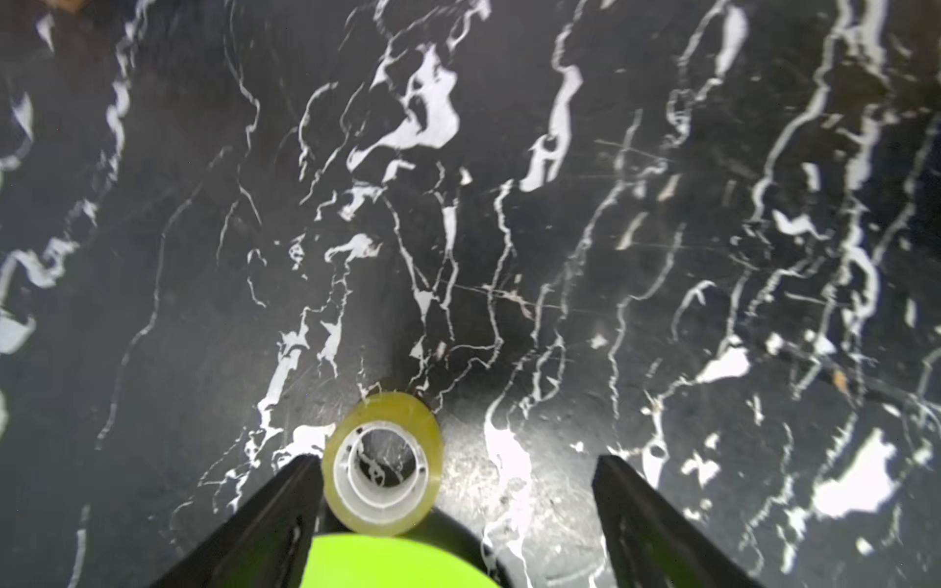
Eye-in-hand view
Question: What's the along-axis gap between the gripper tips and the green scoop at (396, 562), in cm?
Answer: 0.8 centimetres.

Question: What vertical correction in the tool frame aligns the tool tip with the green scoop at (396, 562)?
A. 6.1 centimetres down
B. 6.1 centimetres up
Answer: A

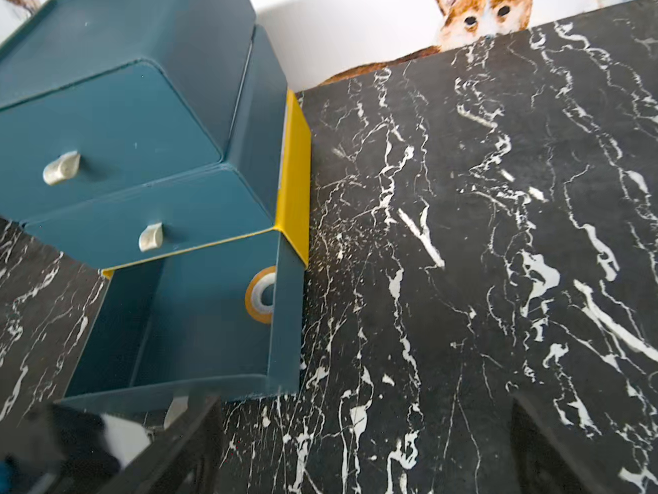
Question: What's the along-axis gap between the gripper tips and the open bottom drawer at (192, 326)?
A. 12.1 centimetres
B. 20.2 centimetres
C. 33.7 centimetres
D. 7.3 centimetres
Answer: B

